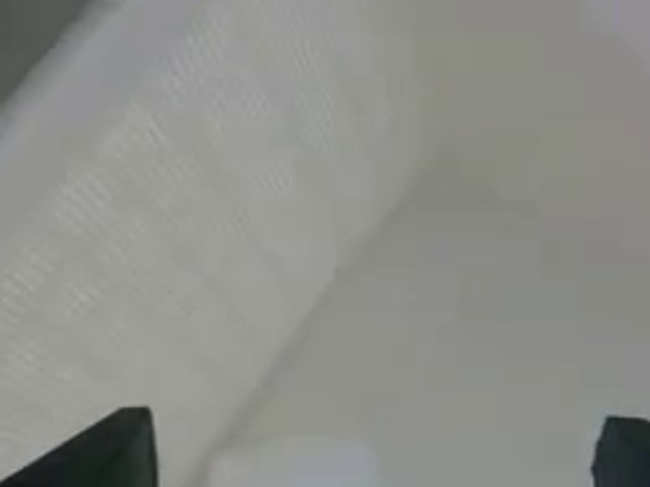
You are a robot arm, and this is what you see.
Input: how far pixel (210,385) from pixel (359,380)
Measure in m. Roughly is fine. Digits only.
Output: 0.09
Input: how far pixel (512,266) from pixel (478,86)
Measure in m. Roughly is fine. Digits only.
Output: 0.11
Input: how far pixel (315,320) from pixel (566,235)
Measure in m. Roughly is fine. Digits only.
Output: 0.12
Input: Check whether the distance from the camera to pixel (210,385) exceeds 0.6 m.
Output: no
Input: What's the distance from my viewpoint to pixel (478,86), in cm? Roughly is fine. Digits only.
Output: 35
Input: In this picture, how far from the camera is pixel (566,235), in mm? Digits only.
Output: 393
